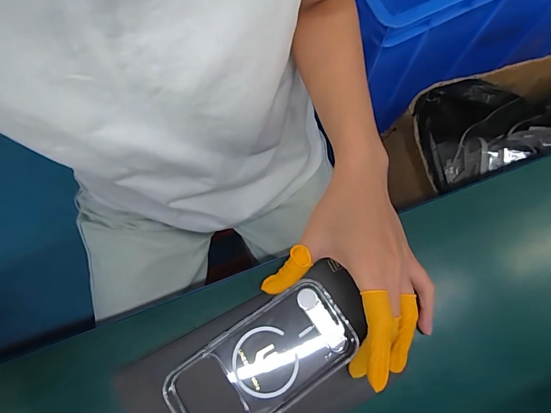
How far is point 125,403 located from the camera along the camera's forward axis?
0.968ft

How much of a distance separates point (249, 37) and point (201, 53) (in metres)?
0.038

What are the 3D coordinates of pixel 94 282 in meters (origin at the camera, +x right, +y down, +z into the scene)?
(-0.260, 0.111, 0.521)

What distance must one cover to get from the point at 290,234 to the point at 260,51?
11.75 inches

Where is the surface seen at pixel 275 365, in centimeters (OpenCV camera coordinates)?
(0.0, 13.4, 29.8)

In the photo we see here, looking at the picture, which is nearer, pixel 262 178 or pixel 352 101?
pixel 352 101

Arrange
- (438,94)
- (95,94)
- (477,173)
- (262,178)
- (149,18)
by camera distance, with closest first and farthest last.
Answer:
(149,18) < (95,94) < (262,178) < (438,94) < (477,173)

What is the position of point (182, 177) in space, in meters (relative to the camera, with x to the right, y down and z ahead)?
(-0.102, -0.032, 0.401)

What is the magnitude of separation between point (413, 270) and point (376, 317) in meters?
0.064

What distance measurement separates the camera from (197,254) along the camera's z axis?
55.1 cm

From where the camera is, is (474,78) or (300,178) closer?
(300,178)

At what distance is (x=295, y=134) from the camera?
0.481m

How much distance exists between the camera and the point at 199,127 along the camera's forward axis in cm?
35.5

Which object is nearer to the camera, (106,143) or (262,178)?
(106,143)

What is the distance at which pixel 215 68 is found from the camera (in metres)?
0.288

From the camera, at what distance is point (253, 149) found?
429 mm

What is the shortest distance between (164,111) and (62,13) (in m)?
0.106

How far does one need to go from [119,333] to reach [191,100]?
215mm

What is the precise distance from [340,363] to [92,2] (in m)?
0.312

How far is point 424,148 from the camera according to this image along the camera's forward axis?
55.4cm

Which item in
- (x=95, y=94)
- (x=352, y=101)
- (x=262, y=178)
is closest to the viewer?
(x=95, y=94)

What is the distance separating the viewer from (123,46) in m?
0.260

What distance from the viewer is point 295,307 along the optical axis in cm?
30.9
